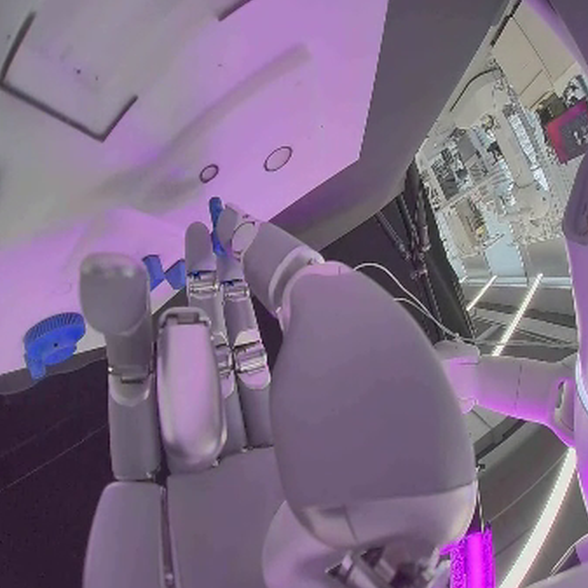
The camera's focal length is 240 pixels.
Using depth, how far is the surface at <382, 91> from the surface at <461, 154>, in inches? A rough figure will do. 134
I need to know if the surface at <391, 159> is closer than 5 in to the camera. No
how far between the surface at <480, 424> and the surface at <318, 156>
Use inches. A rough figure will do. 155
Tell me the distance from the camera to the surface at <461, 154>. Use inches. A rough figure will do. 96
